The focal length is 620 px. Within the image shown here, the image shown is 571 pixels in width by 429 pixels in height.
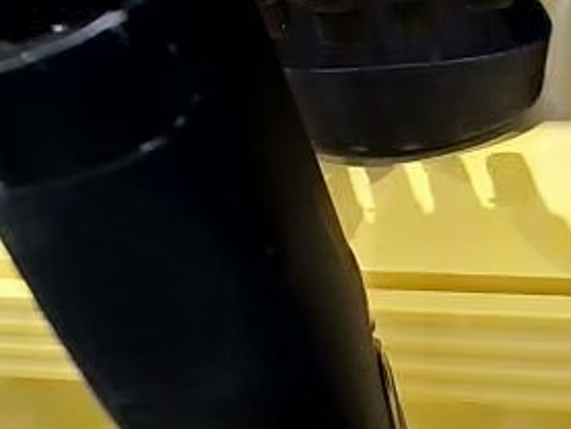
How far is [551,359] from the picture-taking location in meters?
0.152

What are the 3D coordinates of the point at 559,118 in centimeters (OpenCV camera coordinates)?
(10.1, -3.6, 21.8)

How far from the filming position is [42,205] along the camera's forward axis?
5.5 centimetres

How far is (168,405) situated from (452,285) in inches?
4.43

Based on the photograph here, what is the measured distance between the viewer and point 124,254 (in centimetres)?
5.6

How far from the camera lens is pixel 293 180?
0.202 feet

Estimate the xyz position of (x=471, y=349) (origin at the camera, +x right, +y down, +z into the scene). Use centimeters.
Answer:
(4.8, 3.5, 15.6)

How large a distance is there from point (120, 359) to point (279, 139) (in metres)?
0.026

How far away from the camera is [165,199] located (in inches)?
2.14

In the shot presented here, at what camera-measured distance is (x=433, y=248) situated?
167mm

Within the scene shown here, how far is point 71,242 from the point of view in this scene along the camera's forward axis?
2.21 inches

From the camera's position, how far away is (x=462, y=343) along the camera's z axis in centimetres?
15.6

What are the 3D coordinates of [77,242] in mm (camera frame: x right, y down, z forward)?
(-18, 2, 56)

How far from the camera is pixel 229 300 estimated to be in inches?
2.31
